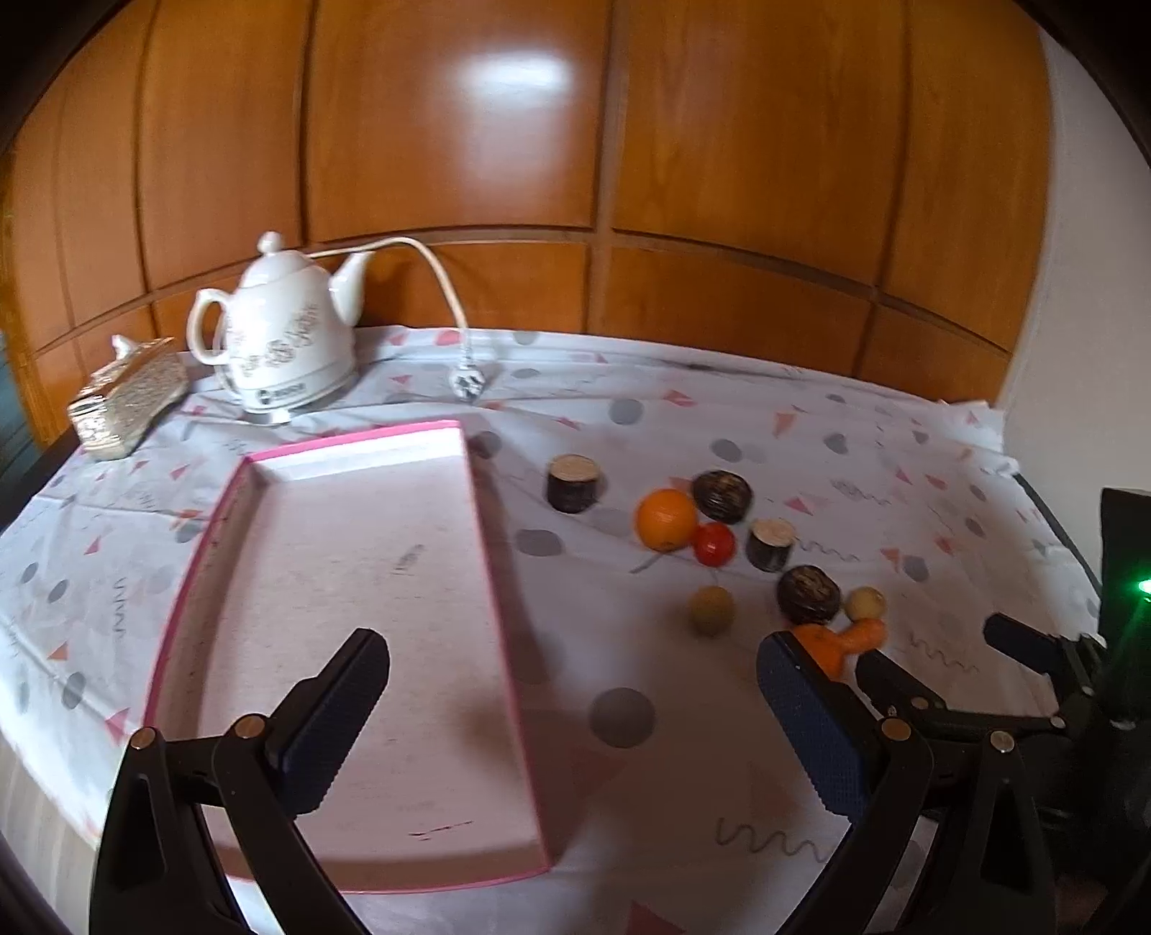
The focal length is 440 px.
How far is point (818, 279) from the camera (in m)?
0.452
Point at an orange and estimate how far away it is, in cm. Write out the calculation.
Position in the image: (665, 514)
Edges: (634, 520), (697, 520)
Span in the image = 697 − 634 = 63 px
Physical span ≈ 3.9 cm
Distance = focal length × physical span / span in the image = 440 × 3.9 / 63 = 27.2 cm
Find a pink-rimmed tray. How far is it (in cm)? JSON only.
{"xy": [329, 537], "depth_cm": 26.0}
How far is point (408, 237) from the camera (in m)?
0.440
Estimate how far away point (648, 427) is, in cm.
39.6
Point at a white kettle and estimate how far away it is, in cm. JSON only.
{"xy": [289, 316], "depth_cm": 33.7}
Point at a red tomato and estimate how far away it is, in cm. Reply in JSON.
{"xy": [713, 544], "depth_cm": 26.5}
